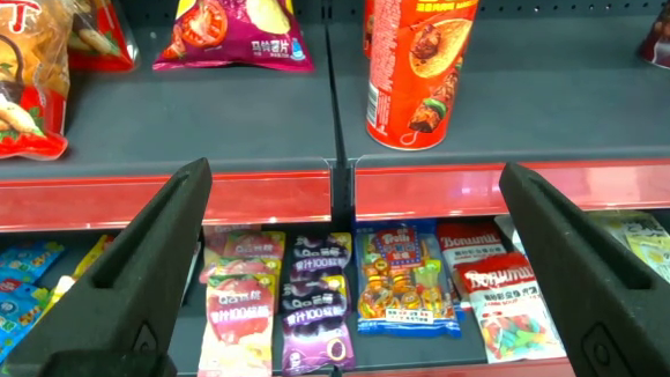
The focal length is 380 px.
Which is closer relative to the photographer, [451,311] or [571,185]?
[571,185]

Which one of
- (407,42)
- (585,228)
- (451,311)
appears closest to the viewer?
(585,228)

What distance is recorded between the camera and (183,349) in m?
0.589

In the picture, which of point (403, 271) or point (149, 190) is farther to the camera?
point (403, 271)

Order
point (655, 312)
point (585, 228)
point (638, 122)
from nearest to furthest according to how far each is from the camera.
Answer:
point (655, 312)
point (585, 228)
point (638, 122)

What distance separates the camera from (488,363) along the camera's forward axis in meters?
0.574

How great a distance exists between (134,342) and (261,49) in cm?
34.8

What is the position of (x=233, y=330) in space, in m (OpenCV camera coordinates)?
(-0.156, 0.219, 0.584)

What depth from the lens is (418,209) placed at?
11.49 inches

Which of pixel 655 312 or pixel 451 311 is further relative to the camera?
pixel 451 311

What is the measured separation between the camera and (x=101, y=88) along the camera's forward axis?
14.53 inches

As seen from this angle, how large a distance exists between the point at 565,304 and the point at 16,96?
36.7 centimetres

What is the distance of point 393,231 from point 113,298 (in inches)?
25.69

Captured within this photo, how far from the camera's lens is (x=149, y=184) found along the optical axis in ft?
0.896

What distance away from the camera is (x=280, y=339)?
0.588 meters

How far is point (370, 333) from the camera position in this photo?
0.594 meters

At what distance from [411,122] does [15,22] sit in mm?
322

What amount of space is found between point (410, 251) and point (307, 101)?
1.348 feet

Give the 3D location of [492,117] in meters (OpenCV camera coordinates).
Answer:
(0.138, -0.062, 0.333)

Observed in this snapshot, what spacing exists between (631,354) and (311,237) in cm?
65.5

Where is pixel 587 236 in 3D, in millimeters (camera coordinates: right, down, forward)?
(61, 12, 92)

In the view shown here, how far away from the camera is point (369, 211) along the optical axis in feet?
0.946

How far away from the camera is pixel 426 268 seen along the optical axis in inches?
25.72
